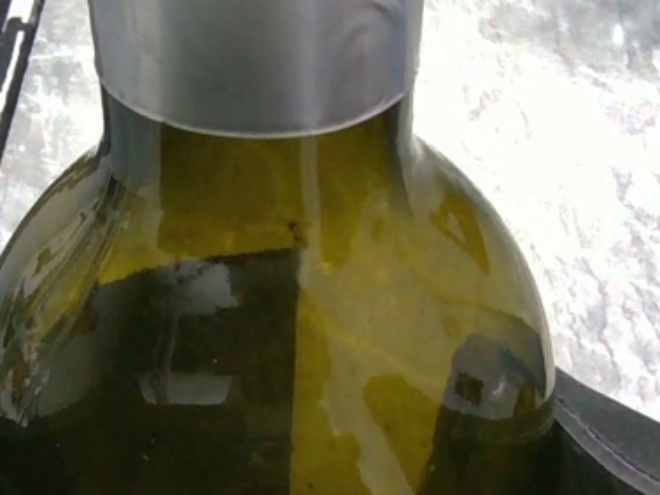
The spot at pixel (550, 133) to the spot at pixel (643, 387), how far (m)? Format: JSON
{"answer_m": 0.11}
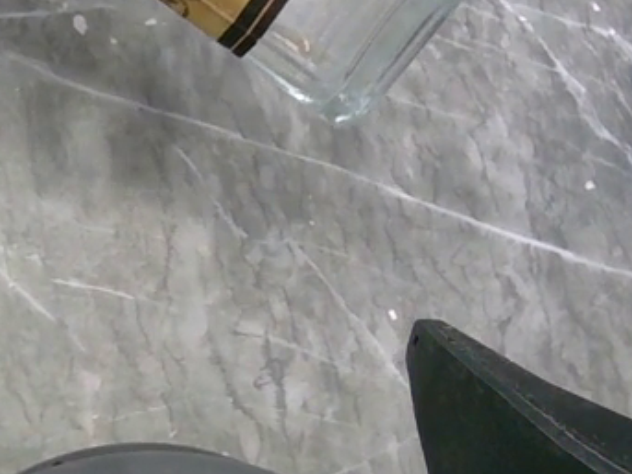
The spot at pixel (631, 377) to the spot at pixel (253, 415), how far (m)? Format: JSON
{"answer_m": 0.16}
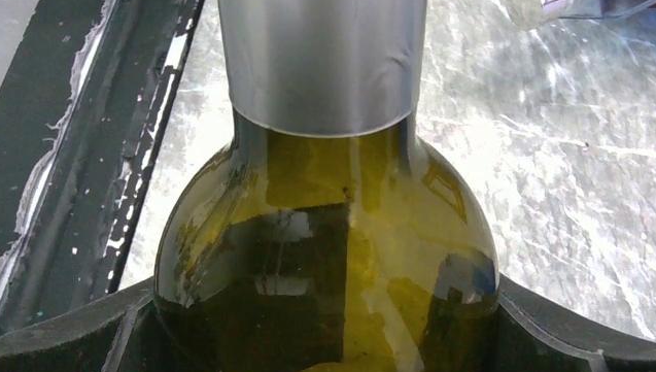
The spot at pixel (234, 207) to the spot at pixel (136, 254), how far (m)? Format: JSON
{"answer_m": 0.25}
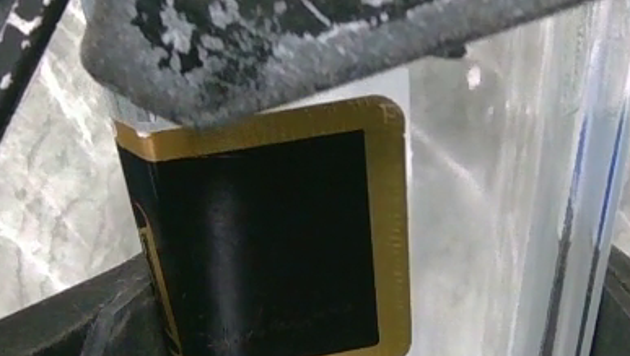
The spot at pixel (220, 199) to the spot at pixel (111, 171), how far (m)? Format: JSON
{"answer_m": 0.18}
